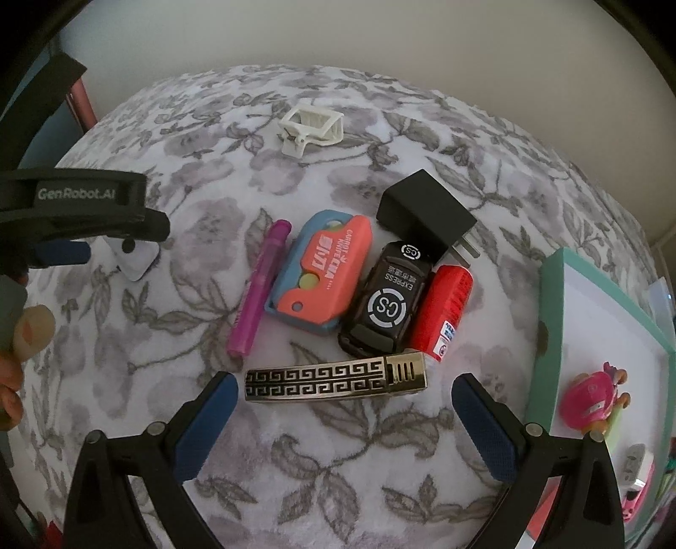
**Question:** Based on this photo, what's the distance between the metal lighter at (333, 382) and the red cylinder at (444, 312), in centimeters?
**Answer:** Around 6.3 cm

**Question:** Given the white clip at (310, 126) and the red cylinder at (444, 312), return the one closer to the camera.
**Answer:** The red cylinder

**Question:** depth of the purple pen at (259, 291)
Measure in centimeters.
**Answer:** Around 13.0 cm

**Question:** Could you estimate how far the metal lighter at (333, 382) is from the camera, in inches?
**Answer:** Around 4.0 in

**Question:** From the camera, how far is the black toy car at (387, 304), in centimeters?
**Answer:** Around 11.7 cm

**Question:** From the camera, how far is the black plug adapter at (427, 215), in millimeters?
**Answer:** Around 139 mm

